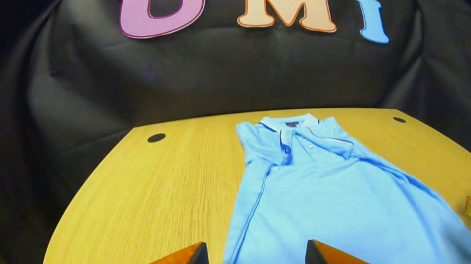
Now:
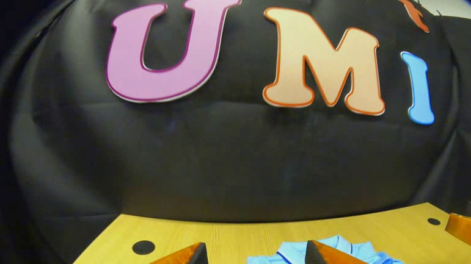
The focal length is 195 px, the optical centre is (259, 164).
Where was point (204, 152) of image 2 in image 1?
[201, 63]
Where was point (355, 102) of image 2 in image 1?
[309, 23]
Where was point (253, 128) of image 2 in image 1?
[233, 43]
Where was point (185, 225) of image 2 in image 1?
[186, 123]
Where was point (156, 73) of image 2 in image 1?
[160, 18]
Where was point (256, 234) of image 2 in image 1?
[244, 119]
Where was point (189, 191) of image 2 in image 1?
[191, 93]
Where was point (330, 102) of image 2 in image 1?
[288, 23]
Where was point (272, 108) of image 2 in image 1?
[244, 29]
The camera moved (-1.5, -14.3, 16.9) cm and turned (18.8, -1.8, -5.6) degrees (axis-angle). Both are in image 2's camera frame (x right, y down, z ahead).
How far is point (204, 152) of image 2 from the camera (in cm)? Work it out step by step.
Same point in image 1: (201, 63)
Lens distortion: too large to triangulate
Depth ≈ 37.5 cm
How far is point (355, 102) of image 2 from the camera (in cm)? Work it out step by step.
Same point in image 1: (309, 23)
Lens distortion: too large to triangulate
Depth ≈ 38.2 cm
